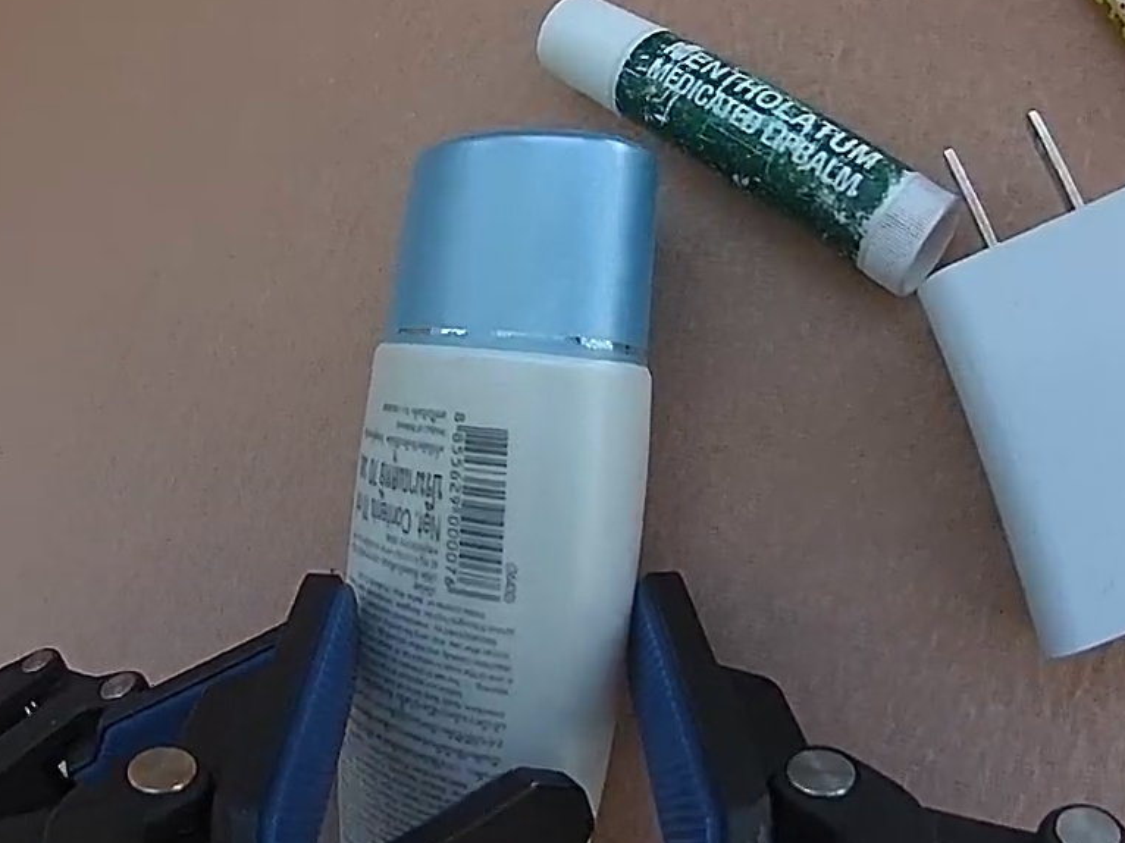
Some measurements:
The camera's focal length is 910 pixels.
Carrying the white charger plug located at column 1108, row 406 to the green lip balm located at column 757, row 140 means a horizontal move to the left in the frame.
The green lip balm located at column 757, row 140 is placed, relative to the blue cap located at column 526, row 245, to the right in this shot.
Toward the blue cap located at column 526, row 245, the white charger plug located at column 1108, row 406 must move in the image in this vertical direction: up.
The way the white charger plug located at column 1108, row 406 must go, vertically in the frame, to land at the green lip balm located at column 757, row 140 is up.
